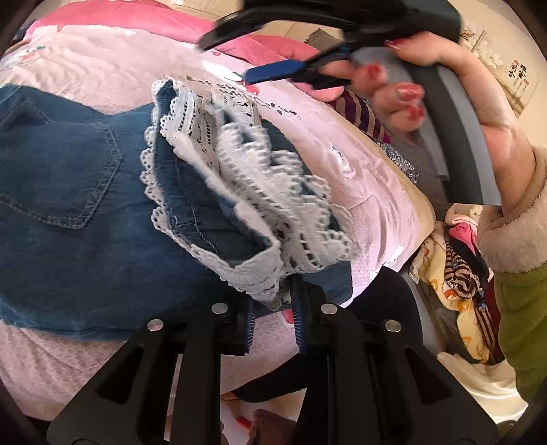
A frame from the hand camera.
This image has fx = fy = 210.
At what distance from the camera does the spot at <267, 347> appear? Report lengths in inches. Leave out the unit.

5.3

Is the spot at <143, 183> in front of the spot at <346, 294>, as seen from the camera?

yes

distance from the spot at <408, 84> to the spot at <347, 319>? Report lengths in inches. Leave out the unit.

4.8

